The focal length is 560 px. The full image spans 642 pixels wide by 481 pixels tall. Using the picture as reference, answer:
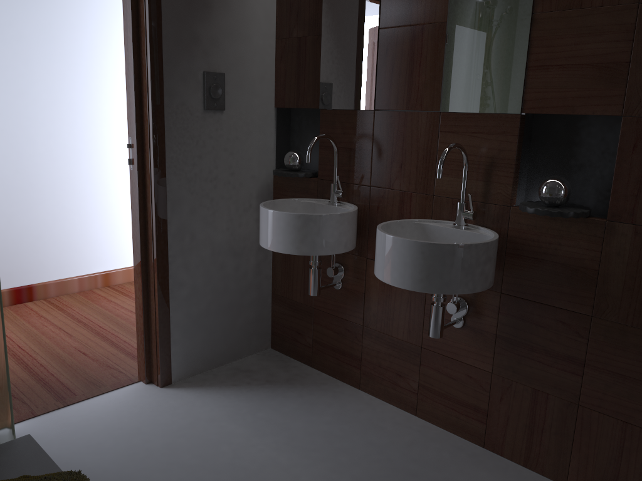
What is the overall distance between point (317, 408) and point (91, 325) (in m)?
1.57

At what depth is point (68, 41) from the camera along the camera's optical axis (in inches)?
137

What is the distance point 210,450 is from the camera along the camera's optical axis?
6.85 feet

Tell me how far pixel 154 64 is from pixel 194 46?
0.21m

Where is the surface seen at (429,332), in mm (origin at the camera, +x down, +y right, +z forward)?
(340, 398, 2047)

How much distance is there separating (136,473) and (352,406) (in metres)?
0.93

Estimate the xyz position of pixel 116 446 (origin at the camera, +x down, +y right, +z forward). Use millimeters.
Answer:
(778, -768, 2093)

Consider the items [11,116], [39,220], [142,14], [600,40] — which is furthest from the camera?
[39,220]

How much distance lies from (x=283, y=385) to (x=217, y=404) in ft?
1.09

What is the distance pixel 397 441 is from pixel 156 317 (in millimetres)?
1166

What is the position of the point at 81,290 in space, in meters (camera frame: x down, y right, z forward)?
(0.35, -1.64, 3.81)

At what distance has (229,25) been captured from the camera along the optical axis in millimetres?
2462

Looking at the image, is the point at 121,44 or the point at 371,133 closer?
the point at 371,133

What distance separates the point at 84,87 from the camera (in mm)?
3602

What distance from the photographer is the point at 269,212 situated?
2226 mm

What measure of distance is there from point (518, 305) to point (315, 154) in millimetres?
1240

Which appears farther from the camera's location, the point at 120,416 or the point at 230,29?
the point at 230,29

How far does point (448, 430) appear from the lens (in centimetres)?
227

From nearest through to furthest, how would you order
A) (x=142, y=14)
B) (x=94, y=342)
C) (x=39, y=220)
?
(x=142, y=14) < (x=94, y=342) < (x=39, y=220)

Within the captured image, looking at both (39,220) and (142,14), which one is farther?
(39,220)

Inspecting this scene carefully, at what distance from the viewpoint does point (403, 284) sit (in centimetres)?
181

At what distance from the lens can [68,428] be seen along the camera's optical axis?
7.21 feet

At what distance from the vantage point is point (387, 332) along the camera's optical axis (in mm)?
2425
